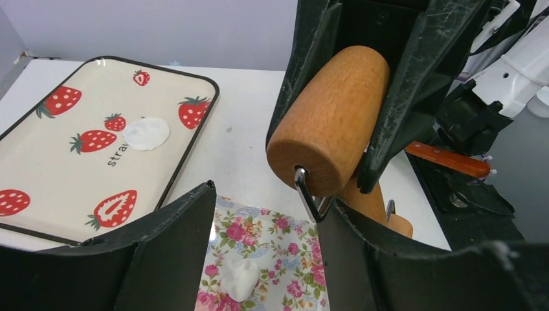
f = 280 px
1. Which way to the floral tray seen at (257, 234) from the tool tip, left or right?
The side of the gripper that the floral tray seen at (257, 234) is on is the left.
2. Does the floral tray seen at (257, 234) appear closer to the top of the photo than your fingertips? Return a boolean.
False.
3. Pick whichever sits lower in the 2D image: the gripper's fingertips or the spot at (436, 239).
The spot at (436, 239) is lower in the 2D image.
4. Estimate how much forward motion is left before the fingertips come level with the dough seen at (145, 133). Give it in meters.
Along the gripper's pointing direction, the dough seen at (145, 133) lies ahead of the fingertips by 0.238 m.
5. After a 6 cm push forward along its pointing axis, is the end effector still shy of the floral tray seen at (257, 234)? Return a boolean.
true
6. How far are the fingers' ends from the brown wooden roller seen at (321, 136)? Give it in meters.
The straight-line distance between the gripper tips and the brown wooden roller seen at (321, 136) is 0.072 m.
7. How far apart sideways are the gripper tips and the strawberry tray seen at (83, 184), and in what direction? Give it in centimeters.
The sideways correction needed to align the end effector with the strawberry tray seen at (83, 184) is 26.1 cm left.
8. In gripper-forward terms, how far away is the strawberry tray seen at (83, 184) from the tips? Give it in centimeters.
The gripper's remaining advance to be level with the strawberry tray seen at (83, 184) is 13.3 cm.
